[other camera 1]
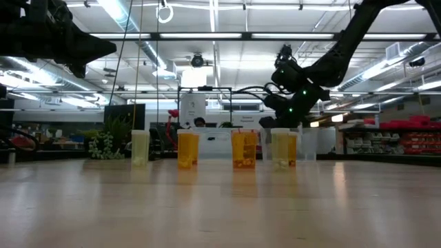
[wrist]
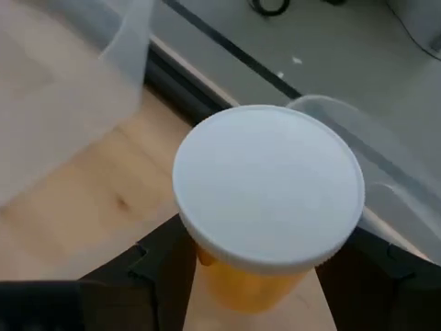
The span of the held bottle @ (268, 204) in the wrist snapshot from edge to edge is 4.4 centimetres.
